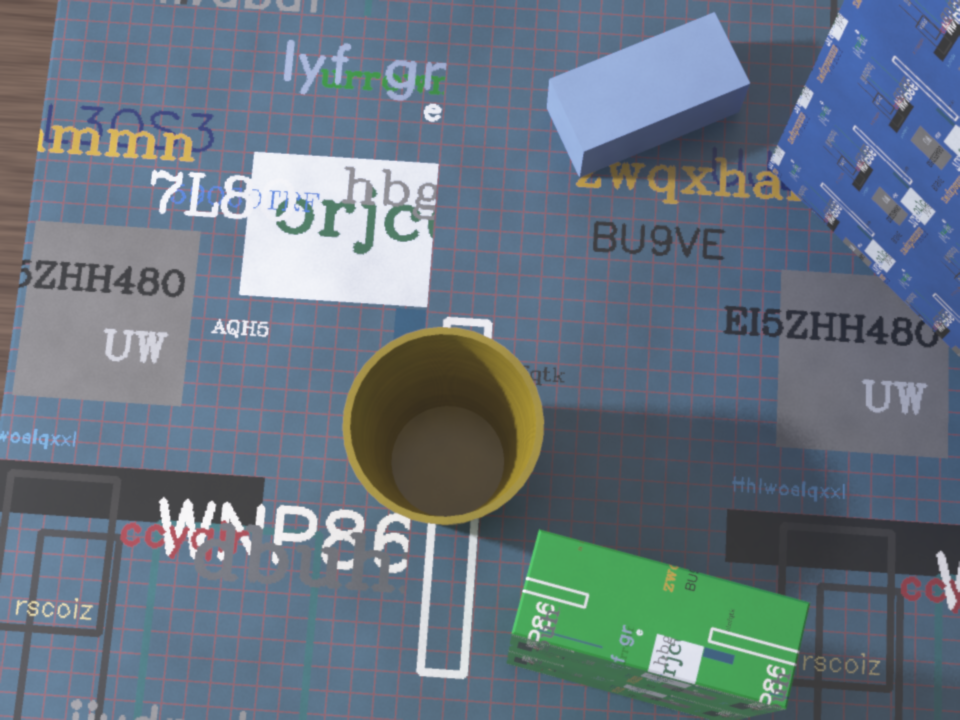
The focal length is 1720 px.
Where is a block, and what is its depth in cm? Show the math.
Pixel: (647, 94)
Opposite edges: (558, 130), (736, 57)
Size in pixels = √((736 - 558)² + (130 - 57)²) = 192 px
Real size ≈ 8.6 cm
Depth = focal length × real size / size in pixels = 1720 × 8.6 / 192 = 77.0 cm
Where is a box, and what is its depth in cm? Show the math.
Pixel: (656, 631)
Opposite edges: (521, 596), (794, 670)
Size in pixels = √((794 - 521)² + (670 - 596)²) = 283 px
Real size ≈ 9.5 cm
Depth = focal length × real size / size in pixels = 1720 × 9.5 / 283 = 57.7 cm
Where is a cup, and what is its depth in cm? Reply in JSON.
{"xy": [443, 425], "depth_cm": 76.3}
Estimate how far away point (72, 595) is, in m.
0.75
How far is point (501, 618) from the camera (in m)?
0.75
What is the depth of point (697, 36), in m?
0.77
